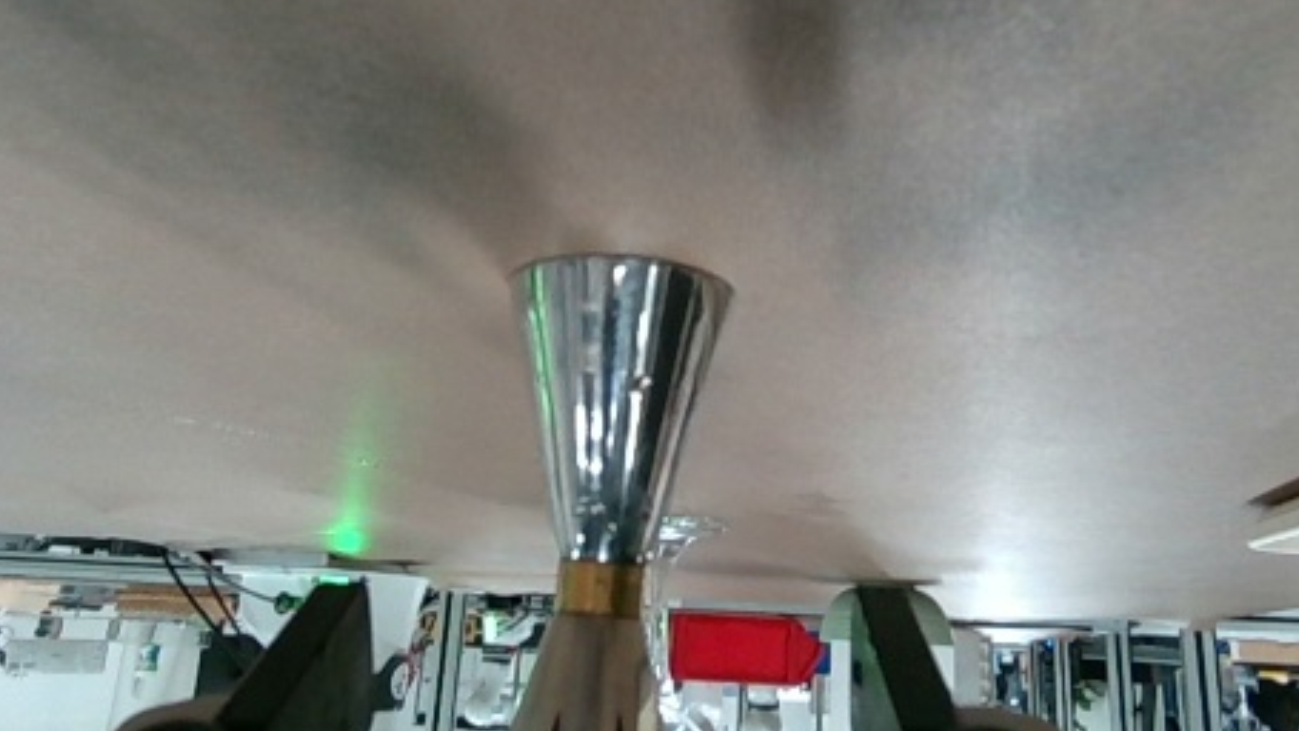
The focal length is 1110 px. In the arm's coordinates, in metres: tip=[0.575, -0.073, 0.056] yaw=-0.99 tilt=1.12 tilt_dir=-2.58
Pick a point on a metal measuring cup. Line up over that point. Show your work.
Metal measuring cup: at (615, 418)
Spot straight below the gripper: (607, 673)
Error right in the image: about -0.001 m
Error up in the image: about -0.005 m, after correcting for the viewing angle (in raw pixels, the point is above the landing spot)
Image right, in the arm's axes = (cos(yaw), sin(yaw)) = (cos(-0.99), sin(-0.99)) = (0.549, -0.836)
Image up, in the arm's axes = (-sin(yaw), cos(yaw)) = (0.836, 0.549)
Move = error right * image right + error up * image up = -0.001 * (0.549, -0.836) + (-0.005) * (0.836, 0.549) = (-0.005, -0.002) m
Target = tip + move = (0.575, -0.073) + (-0.005, -0.002) = (0.570, -0.075) m
Distance to move = sqrt((-0.005)^2 + (-0.002)^2) = 0.005 m
Lined up before the move (within 0.02 m)? 0.005 < 0.02, so yes
